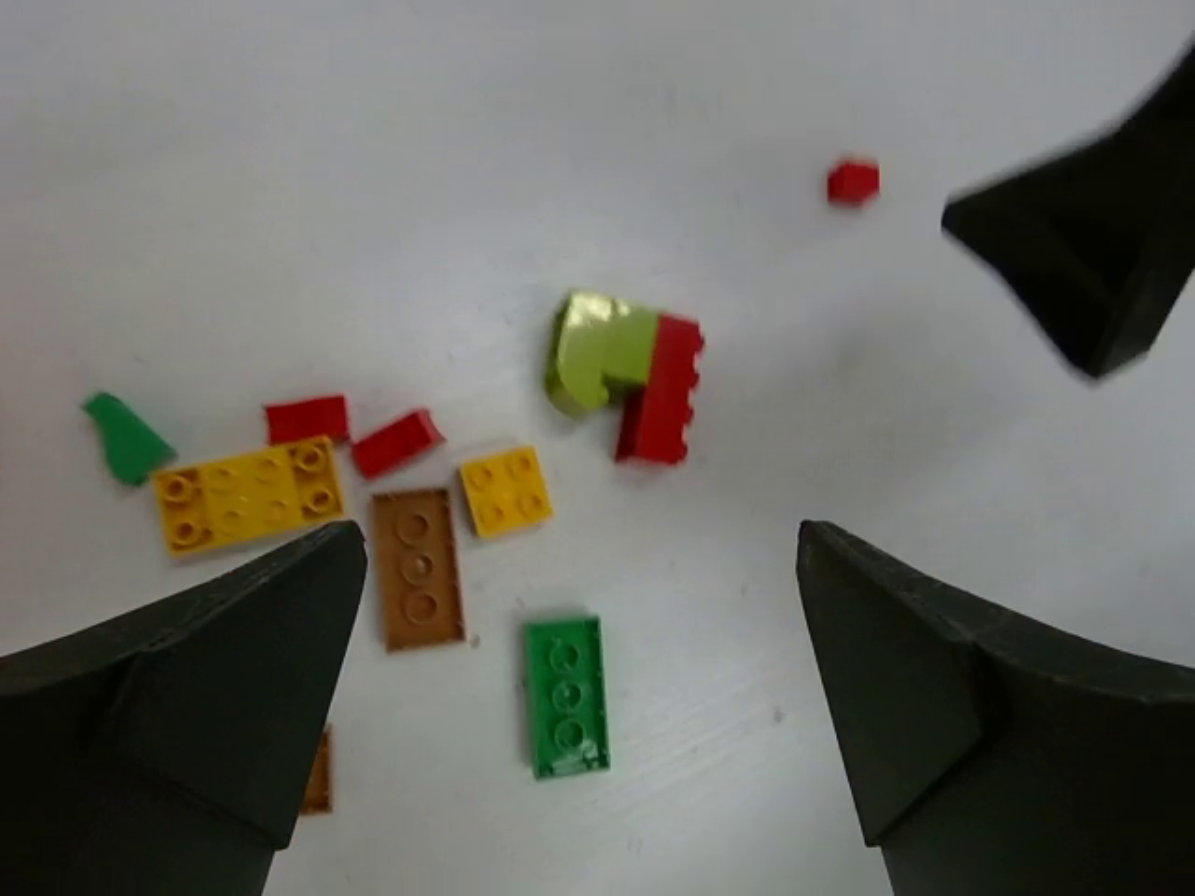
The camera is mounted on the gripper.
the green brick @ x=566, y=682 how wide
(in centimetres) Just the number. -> 3.1
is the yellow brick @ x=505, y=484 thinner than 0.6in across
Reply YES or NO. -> NO
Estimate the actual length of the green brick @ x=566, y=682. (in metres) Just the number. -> 0.064
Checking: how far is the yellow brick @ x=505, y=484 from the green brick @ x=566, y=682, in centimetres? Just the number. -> 8.6
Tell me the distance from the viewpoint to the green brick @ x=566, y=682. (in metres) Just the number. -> 0.302
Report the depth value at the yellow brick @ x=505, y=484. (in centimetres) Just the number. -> 29.6
